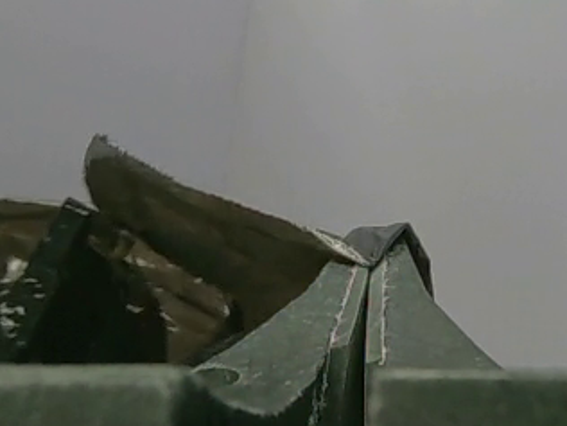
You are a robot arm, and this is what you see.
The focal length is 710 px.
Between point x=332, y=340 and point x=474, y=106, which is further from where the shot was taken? point x=474, y=106
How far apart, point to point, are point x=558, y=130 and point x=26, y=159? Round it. 62 centimeters
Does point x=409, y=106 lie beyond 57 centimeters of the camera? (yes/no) yes
